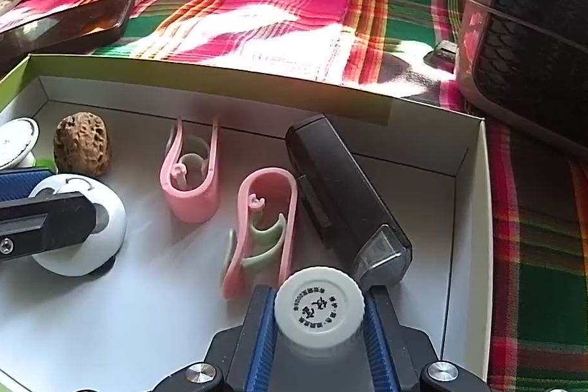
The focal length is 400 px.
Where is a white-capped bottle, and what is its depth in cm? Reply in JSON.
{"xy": [319, 311], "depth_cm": 11.0}
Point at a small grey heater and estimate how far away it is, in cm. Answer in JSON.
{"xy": [575, 26], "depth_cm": 13.5}
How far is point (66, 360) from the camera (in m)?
0.113
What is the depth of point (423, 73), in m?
0.222
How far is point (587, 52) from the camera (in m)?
0.137
